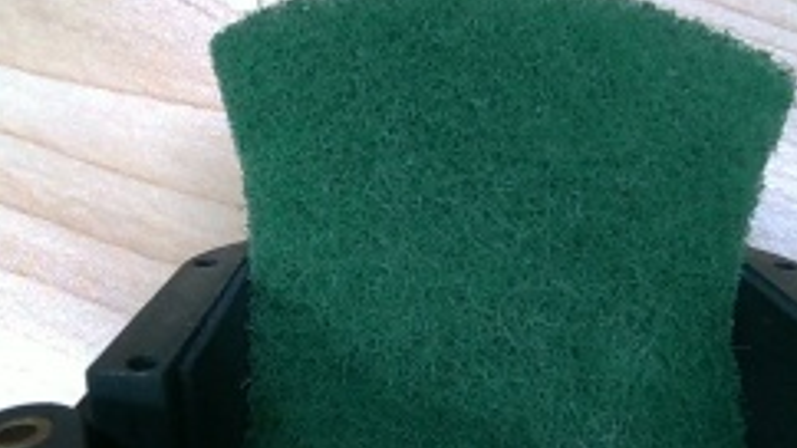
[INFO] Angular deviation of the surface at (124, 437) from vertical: 69 degrees
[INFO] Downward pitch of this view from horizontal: 81 degrees
